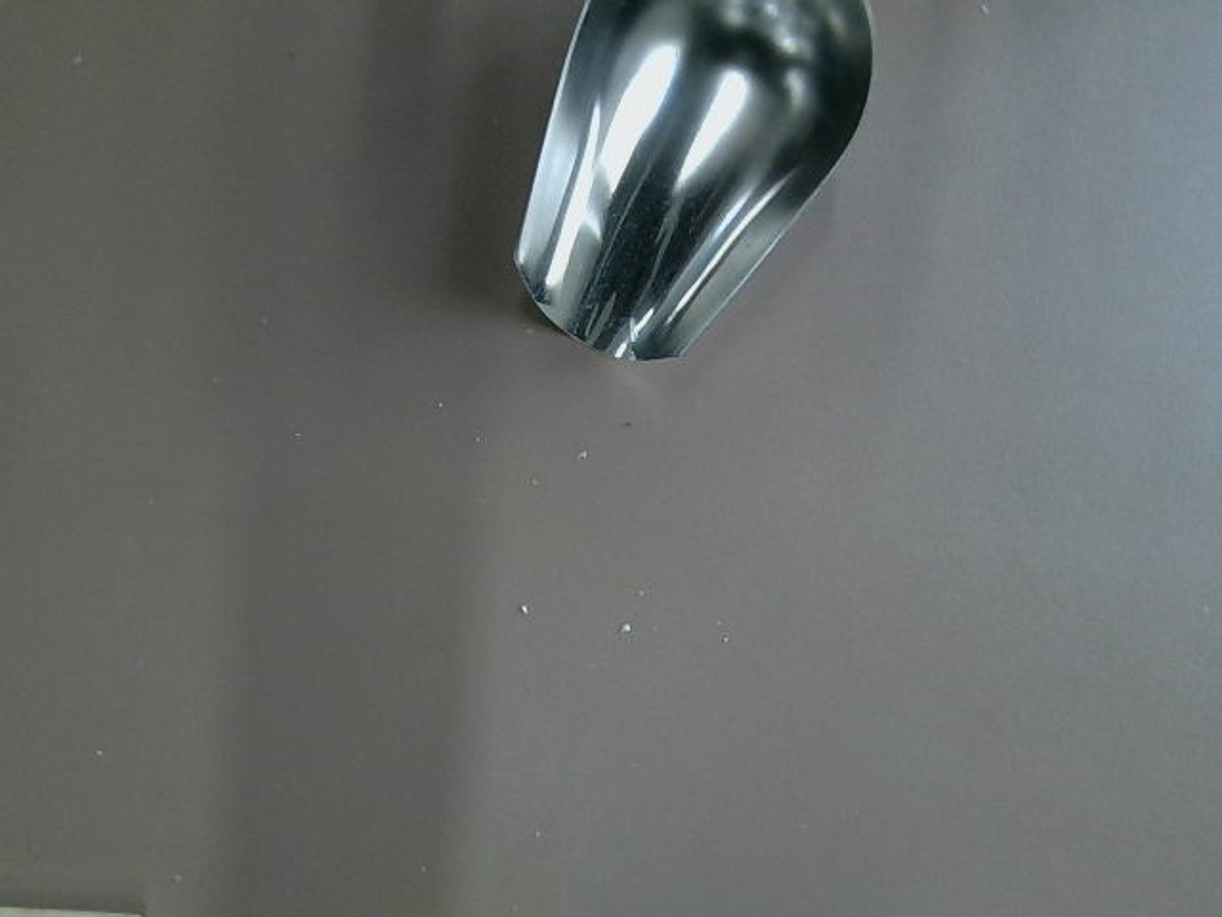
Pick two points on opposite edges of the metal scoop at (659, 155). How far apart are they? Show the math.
Real size ≈ 9.2 cm
Edges: (547, 122), (811, 200)
Size in pixels = √((811 - 547)² + (200 - 122)²) = 275 px
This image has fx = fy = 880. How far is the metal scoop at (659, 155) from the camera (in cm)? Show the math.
Depth = focal length · real size / size in pixels = 880 · 9.2 / 275 = 29.4 cm
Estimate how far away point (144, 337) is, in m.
0.328
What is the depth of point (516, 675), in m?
0.335
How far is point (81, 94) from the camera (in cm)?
32.2
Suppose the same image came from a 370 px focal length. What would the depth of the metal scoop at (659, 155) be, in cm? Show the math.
Depth = focal length · real size / size in pixels = 370 · 9.2 / 275 = 12.4 cm
